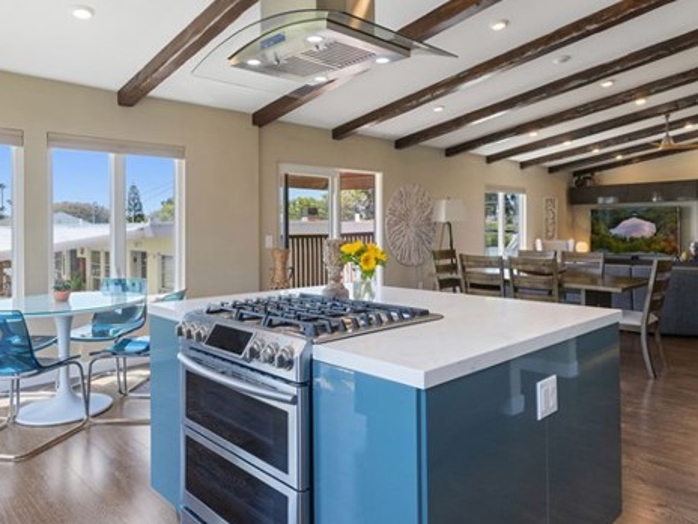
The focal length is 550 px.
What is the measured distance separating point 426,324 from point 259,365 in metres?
0.57

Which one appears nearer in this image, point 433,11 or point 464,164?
point 433,11

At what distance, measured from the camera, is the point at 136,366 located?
529 cm

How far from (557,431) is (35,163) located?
4285mm

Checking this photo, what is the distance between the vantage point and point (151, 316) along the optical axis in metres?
2.39

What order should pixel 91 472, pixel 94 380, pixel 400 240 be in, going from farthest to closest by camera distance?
pixel 400 240 → pixel 94 380 → pixel 91 472

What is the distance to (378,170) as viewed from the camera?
7.33 meters

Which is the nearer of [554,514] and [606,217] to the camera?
[554,514]

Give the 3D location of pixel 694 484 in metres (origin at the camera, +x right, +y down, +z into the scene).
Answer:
(1.62, 1.02, 2.61)

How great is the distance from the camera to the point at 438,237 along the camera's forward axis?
8.21 m

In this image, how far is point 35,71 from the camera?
4.24m

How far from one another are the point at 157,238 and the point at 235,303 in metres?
3.16

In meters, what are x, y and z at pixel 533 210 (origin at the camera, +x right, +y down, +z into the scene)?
(3.47, -1.02, 10.11)

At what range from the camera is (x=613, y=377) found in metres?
2.10

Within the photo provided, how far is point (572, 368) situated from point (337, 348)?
85 cm

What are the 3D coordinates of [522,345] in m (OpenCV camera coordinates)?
(0.51, 0.23, 1.60)

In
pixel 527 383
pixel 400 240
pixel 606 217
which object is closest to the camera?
pixel 527 383

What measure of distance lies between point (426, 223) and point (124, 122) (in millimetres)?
4461

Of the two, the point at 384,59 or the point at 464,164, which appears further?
the point at 464,164

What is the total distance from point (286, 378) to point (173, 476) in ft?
3.51

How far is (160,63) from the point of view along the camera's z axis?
4.16 meters

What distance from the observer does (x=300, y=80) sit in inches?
92.8

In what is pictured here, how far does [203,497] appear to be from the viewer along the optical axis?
78.9 inches
